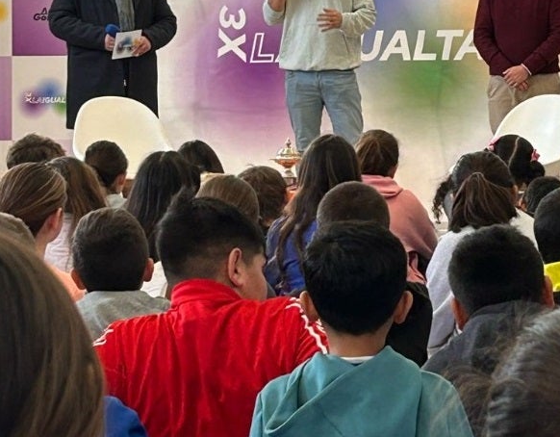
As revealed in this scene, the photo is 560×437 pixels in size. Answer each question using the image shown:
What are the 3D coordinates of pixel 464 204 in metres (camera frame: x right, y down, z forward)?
(0.44, -0.03, 3.31)

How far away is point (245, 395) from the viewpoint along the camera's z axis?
7.09ft

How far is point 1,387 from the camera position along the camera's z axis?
83 centimetres

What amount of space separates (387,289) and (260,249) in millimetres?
508

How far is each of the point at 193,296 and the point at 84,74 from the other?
424 centimetres

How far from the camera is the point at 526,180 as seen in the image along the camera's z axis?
4855mm

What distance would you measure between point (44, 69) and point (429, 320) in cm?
490

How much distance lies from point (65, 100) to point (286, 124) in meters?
1.28

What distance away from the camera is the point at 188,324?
2206 millimetres

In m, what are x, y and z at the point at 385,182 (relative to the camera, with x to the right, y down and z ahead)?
(0.30, -0.10, 3.92)

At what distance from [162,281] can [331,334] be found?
1.81 m

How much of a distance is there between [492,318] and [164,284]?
58.8 inches

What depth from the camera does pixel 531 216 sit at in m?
3.85

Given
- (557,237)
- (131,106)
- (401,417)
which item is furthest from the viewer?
(131,106)

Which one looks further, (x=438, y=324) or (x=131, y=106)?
(x=131, y=106)

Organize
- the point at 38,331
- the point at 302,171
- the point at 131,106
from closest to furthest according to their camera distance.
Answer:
the point at 38,331, the point at 302,171, the point at 131,106

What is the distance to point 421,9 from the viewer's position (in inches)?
297

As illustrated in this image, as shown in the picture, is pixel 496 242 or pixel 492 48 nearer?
pixel 496 242

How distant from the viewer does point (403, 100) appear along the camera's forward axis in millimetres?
7551

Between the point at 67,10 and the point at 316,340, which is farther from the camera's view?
the point at 67,10

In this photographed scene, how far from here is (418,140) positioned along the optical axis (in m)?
7.55

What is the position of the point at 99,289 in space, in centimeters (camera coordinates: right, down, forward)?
(-33, 13, 256)

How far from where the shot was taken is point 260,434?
73.9 inches
